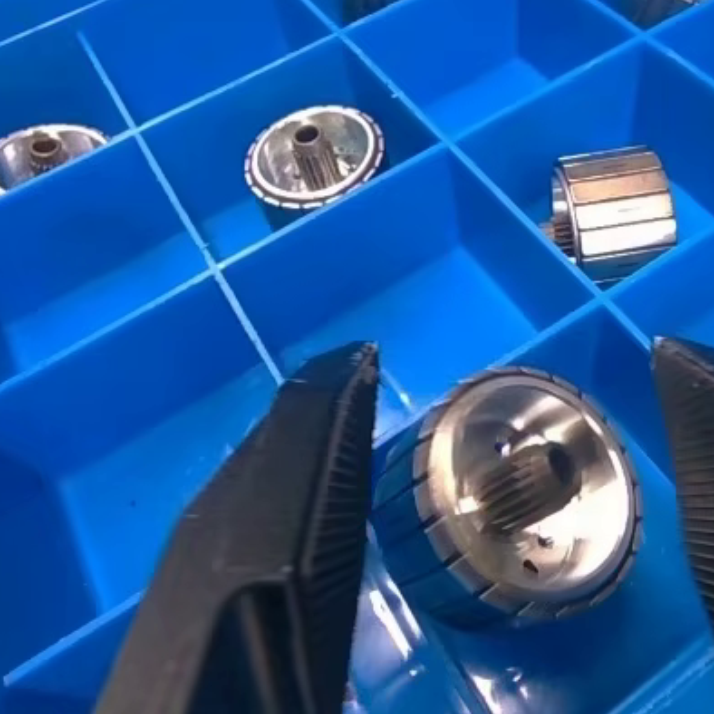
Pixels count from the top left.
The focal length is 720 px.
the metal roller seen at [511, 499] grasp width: 4 cm
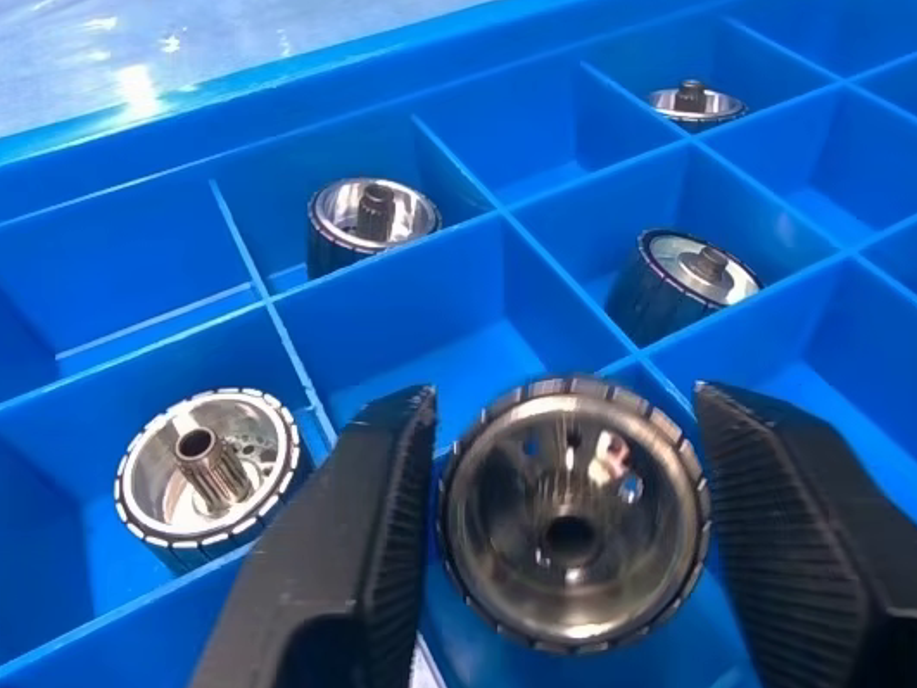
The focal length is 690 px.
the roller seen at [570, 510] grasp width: 4 cm
